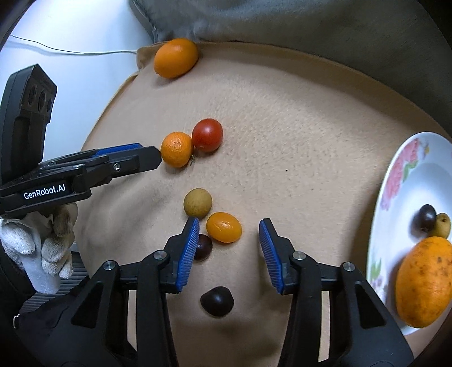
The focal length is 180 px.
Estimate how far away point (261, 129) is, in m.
0.159
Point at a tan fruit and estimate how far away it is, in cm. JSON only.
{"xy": [197, 203], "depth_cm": 14.0}
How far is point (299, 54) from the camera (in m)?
0.153
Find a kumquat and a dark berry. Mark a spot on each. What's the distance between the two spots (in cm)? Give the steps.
Kumquat: pixel (223, 227), depth ≈ 12.7 cm
Dark berry: pixel (203, 247), depth ≈ 13.3 cm
Offset in the image plane ≈ 2.5 cm
Depth offset = 13.3 − 12.7 = 0.6 cm
Straight-line distance = √(offset in the image plane² + depth offset²) = √(2.5² + 0.6²) = 2.6 cm
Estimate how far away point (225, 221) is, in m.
0.129
